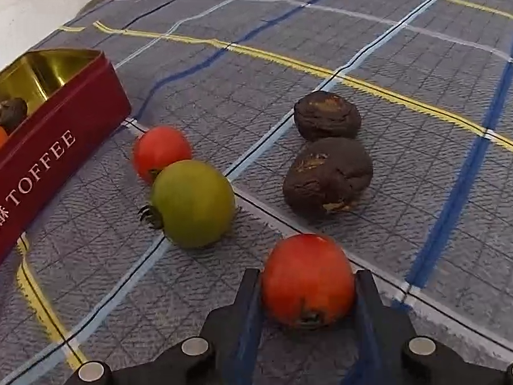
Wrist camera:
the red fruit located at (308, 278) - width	3.0 cm.
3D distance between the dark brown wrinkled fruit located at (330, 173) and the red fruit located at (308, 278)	4.7 cm.
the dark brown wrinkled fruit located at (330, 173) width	3.6 cm.
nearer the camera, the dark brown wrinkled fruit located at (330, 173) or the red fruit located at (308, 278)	The red fruit.
